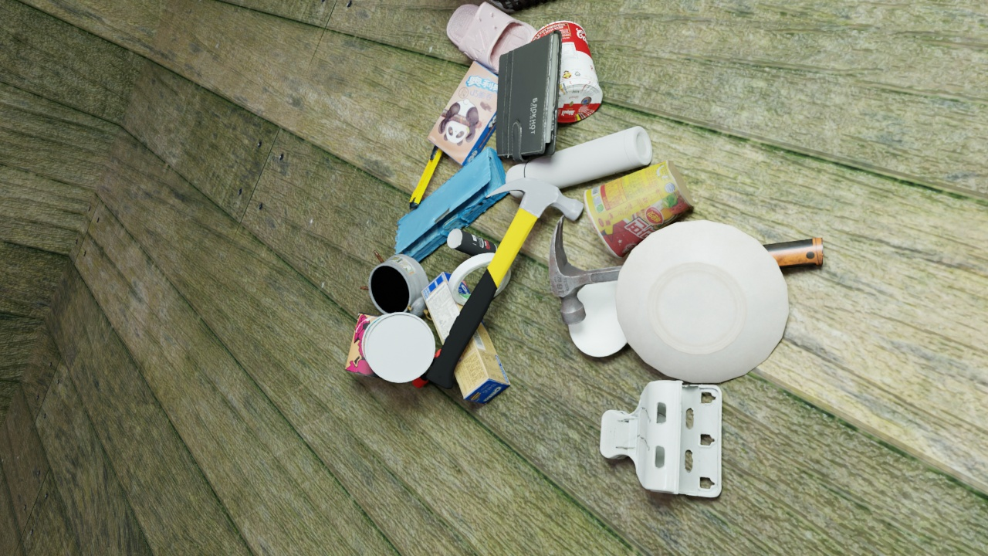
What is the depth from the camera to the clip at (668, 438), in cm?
81.6
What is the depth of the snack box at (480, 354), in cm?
107.0
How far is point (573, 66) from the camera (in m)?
0.987
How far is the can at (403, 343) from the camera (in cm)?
107.5
